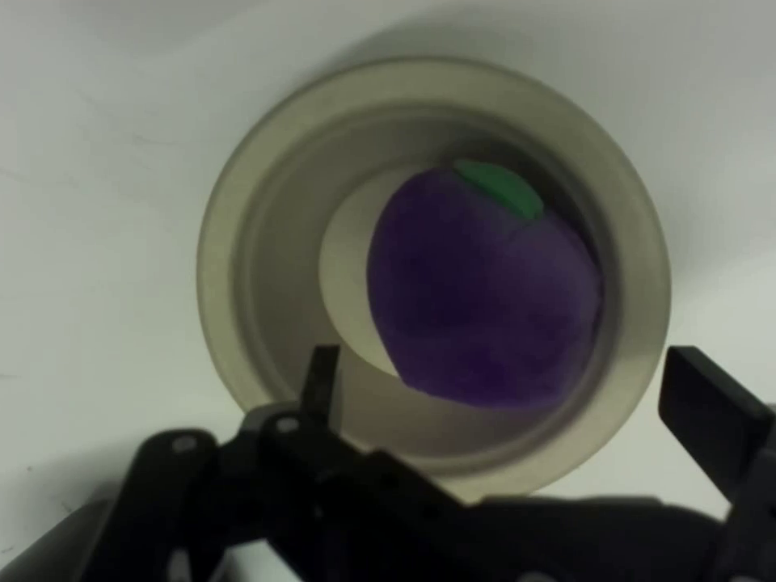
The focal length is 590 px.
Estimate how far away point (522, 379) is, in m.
0.176
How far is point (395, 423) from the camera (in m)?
0.239
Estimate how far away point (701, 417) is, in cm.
13.8
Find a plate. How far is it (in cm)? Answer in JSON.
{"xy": [222, 259], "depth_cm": 21.5}
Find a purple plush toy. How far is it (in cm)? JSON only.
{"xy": [485, 300], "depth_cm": 17.0}
